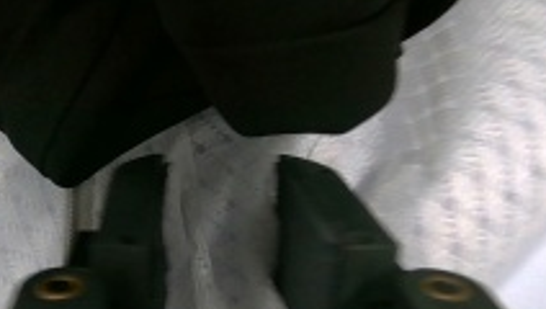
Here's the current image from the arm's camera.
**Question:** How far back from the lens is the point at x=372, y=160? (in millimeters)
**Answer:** Approximately 112 mm.

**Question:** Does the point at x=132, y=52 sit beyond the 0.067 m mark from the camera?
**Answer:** yes

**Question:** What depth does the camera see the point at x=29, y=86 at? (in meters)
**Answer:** I'd estimate 0.096 m.

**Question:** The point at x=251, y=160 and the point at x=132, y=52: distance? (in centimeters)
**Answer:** It comes to 3.0 cm.

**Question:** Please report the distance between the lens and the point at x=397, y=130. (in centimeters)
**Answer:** Roughly 11.4 cm from the viewpoint.

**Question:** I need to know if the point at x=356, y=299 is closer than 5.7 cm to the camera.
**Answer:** no

